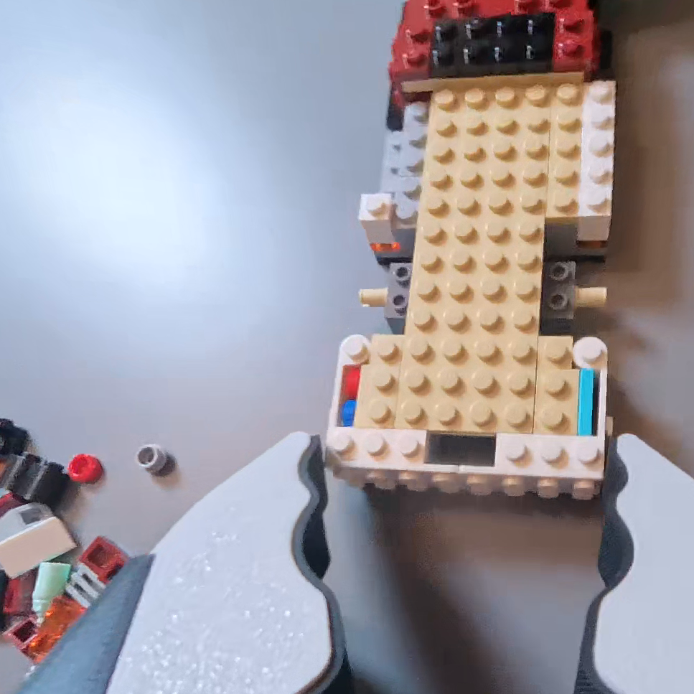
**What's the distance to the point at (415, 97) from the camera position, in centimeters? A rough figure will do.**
The depth is 18 cm.

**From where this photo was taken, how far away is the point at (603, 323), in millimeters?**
Looks like 150 mm.

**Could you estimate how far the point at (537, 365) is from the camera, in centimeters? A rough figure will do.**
Maybe 13 cm.

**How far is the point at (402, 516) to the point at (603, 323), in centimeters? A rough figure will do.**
I get 7 cm.

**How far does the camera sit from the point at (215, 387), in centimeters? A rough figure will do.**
Looks like 18 cm.

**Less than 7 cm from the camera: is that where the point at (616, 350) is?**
no

